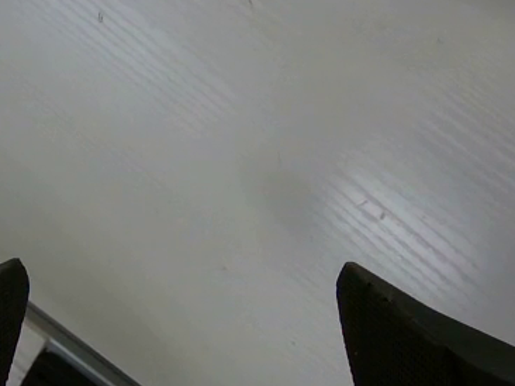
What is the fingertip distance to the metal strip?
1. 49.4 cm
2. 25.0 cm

2

